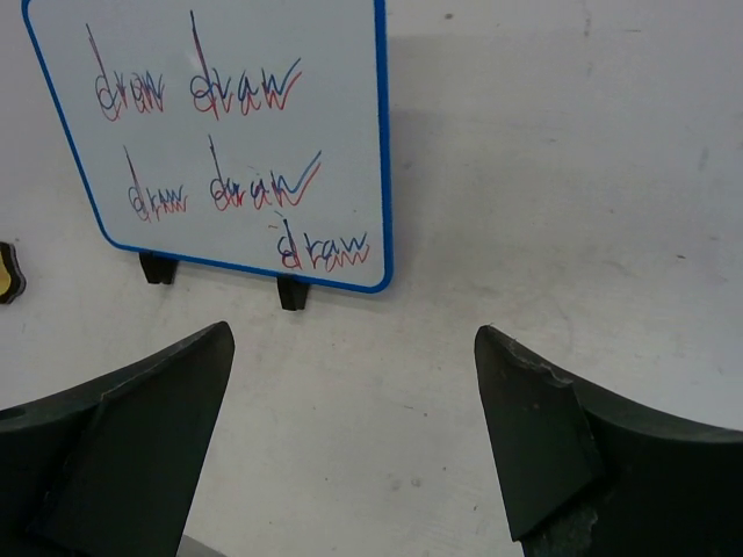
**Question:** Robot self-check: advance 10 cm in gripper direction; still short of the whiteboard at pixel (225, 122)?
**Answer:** Yes.

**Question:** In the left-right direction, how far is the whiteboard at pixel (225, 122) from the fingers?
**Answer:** Left by 9.8 cm.

